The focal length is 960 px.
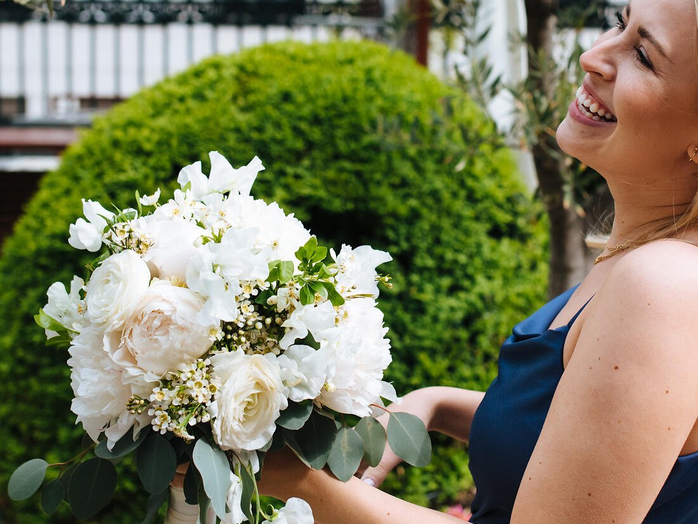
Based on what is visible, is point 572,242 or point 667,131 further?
point 572,242

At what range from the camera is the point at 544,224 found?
370 cm

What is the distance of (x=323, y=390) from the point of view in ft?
4.49

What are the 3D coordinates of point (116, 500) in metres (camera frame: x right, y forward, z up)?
(-0.75, 3.19, -0.77)

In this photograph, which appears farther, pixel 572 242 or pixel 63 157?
pixel 63 157

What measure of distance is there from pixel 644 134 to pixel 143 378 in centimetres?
82

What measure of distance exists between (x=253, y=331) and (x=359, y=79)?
2.24m

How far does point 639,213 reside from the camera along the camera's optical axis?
5.20ft

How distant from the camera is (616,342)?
4.14 ft

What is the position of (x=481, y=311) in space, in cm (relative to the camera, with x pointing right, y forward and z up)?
(46, 331, -17)

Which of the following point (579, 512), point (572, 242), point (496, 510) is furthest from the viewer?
point (572, 242)

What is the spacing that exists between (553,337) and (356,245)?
178 cm

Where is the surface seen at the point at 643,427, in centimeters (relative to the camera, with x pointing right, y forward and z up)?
(39, 124, -22)

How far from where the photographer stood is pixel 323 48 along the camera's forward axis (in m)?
3.61

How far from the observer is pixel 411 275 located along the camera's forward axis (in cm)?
327

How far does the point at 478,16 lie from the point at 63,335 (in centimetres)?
213

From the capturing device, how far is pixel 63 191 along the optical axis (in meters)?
3.49

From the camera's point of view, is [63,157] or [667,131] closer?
[667,131]

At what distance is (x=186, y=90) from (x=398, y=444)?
2366 millimetres

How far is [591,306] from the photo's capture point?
140 centimetres

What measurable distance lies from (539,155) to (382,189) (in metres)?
0.66

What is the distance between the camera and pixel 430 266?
3286mm

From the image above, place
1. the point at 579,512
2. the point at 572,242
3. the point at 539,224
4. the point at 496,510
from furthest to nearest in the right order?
1. the point at 539,224
2. the point at 572,242
3. the point at 496,510
4. the point at 579,512
